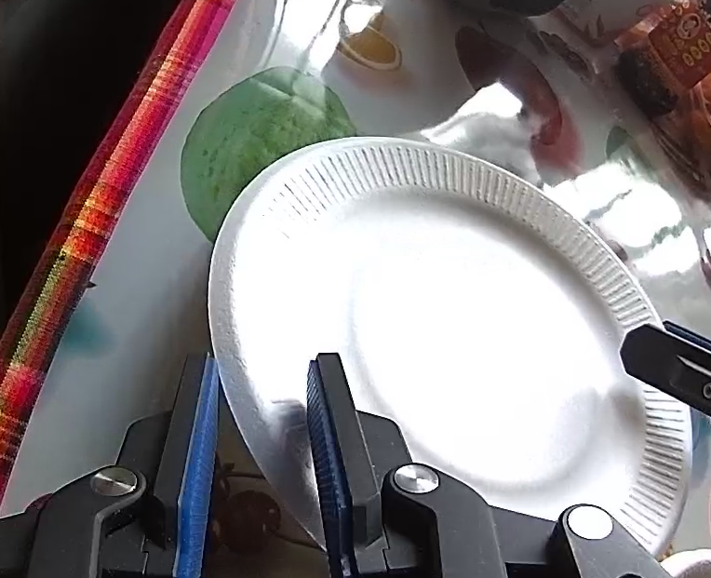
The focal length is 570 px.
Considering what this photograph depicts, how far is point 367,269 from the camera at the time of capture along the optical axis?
0.18 meters

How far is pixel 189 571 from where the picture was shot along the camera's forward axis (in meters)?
0.07

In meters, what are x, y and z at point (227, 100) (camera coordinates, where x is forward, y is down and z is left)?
(0.198, -0.069, 0.046)

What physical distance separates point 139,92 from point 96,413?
0.11 metres

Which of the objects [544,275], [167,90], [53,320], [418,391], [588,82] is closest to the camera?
[53,320]

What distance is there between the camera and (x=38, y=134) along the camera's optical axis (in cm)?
38.2

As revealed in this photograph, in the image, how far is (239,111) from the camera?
198mm

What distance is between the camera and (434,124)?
254 millimetres

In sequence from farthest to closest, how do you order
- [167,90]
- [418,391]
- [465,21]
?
1. [465,21]
2. [167,90]
3. [418,391]

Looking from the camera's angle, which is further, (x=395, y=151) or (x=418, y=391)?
(x=395, y=151)

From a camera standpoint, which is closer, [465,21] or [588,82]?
[465,21]

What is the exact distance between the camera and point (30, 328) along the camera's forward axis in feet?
0.45

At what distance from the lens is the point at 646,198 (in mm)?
350

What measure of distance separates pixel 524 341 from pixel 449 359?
0.113 ft

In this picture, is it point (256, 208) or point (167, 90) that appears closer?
point (256, 208)

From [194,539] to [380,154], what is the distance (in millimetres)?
148

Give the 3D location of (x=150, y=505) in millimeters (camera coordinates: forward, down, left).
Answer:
(75, 32, 28)

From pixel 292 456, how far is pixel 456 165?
5.18 inches

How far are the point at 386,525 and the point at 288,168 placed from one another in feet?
0.38

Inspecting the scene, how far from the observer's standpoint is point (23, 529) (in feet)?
0.22

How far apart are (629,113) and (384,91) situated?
0.26 metres

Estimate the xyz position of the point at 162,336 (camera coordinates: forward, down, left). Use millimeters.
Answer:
(156, 14, 54)

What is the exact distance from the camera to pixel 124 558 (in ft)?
0.22
